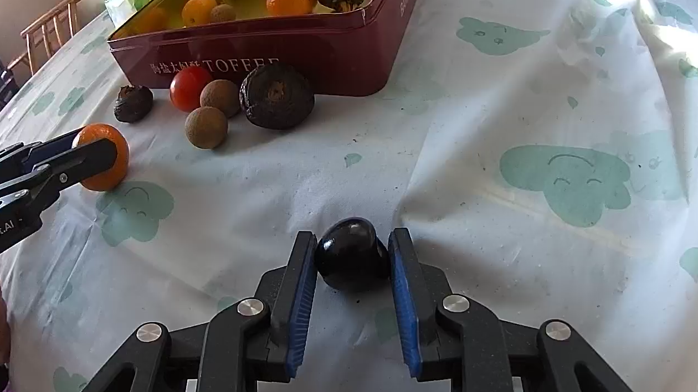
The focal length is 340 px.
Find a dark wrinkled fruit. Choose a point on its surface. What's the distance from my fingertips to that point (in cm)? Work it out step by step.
Where the fingertips would meet: at (358, 249), depth ≈ 12.9 cm
Dark wrinkled fruit: at (275, 94), depth ≈ 16.7 cm
Forward = object depth - fingertip depth = 16.7 - 12.9 = 3.8 cm
Right of the fingertips ≈ -4.2 cm
Down from the fingertips ≈ -6.7 cm
Straight-line distance = sqrt(forward^2 + right^2 + down^2) = sqrt(3.8^2 + (-4.2)^2 + (-6.7)^2) = 8.8 cm
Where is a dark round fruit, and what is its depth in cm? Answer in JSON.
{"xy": [352, 259], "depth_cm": 10.7}
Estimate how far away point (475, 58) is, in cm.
19.4
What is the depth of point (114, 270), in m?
0.138
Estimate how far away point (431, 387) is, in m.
0.091
